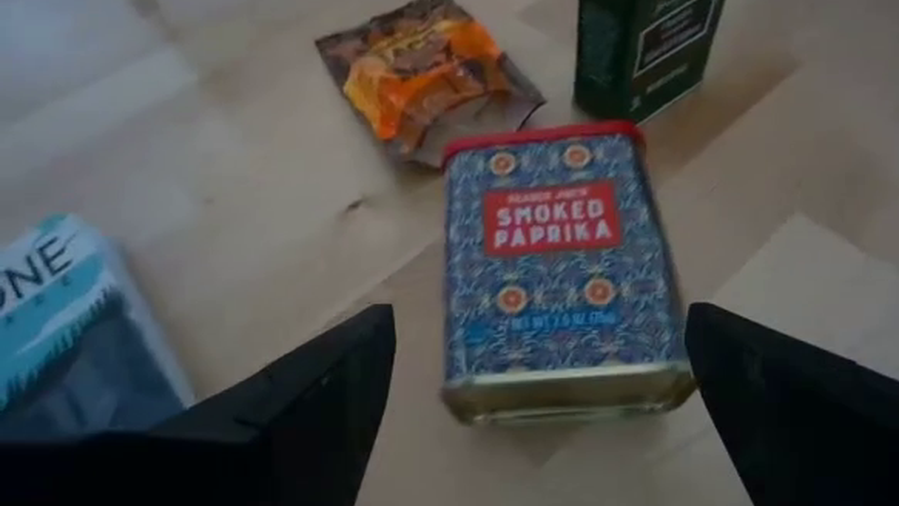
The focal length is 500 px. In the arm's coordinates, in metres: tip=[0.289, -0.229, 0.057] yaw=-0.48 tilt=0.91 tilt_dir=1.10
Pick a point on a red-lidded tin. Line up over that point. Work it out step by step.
Red-lidded tin: pixel (566, 349)
Where the gripper would land: (539, 347)
Error right in the picture: about 0.007 m
Error up in the picture: about -0.001 m
Picture right, in the arm's axes = (cos(yaw), sin(yaw)) = (cos(-0.48), sin(-0.48)) = (0.887, -0.462)
Picture up, in the arm's axes = (-sin(yaw), cos(yaw)) = (0.462, 0.887)
Move = error right * picture right + error up * picture up = 0.007 * (0.887, -0.462) + (-0.001) * (0.462, 0.887) = (0.006, -0.004) m
Goal = tip + move = (0.289, -0.229) + (0.006, -0.004) = (0.295, -0.233) m
Distance to move = sqrt(0.006^2 + (-0.004)^2) = 0.007 m
Lined up to begin with (within 0.02 m)? 0.007 < 0.02, so yes
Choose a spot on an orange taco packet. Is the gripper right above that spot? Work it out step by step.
Orange taco packet: pixel (437, 88)
Where the gripper would land: (539, 347)
Error right in the picture: about -0.036 m
Error up in the picture: about 0.125 m
Picture right, in the arm's axes = (cos(yaw), sin(yaw)) = (cos(-0.48), sin(-0.48)) = (0.887, -0.462)
Picture up, in the arm's axes = (-sin(yaw), cos(yaw)) = (0.462, 0.887)
Move = error right * picture right + error up * picture up = -0.036 * (0.887, -0.462) + 0.125 * (0.462, 0.887) = (0.026, 0.128) m
Goal = tip + move = (0.289, -0.229) + (0.026, 0.128) = (0.315, -0.101) m
Distance to move = sqrt(0.026^2 + 0.128^2) = 0.131 m
Lined up (within 0.02 m)? 0.131 >= 0.02, so no
